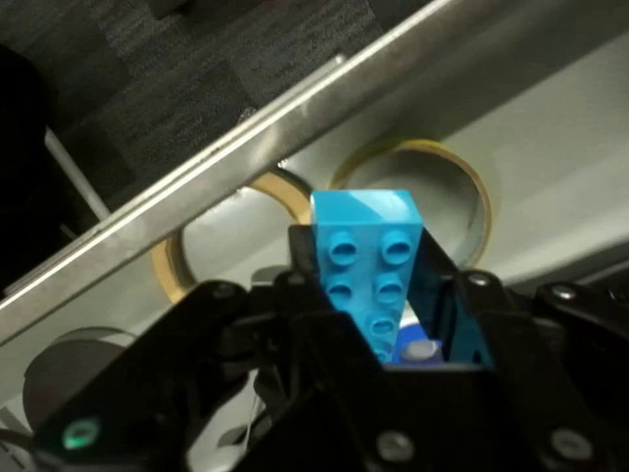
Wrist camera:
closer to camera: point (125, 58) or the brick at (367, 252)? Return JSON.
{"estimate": "brick at (367, 252)"}

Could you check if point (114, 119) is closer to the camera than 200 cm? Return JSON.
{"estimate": true}

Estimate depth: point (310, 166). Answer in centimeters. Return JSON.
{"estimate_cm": 25.8}

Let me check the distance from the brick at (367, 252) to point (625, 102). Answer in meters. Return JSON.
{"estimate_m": 0.171}

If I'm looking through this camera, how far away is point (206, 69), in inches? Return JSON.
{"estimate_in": 40.7}

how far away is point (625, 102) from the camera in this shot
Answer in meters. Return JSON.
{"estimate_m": 0.242}

